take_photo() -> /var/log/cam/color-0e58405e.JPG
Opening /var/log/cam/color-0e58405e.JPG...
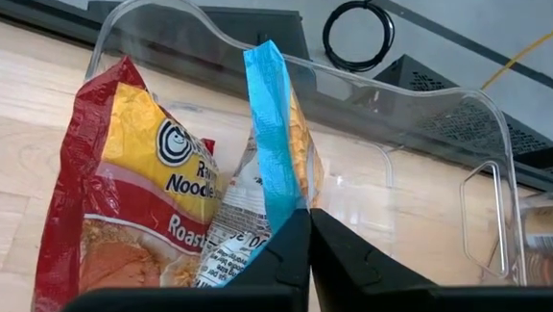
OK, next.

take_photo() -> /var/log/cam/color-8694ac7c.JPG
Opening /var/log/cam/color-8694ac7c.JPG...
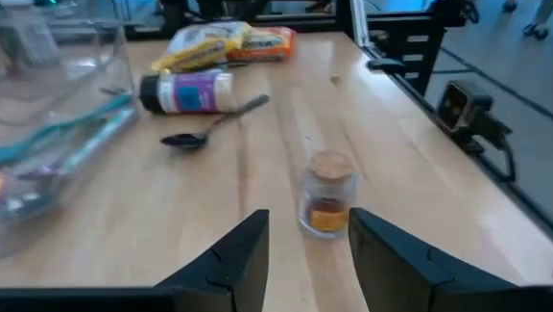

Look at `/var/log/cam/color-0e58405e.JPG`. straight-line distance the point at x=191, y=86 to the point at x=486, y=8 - 2.205 m
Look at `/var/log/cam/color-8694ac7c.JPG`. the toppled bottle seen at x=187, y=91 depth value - 0.365 m
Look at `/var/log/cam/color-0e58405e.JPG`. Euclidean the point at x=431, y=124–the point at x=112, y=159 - 0.238 m
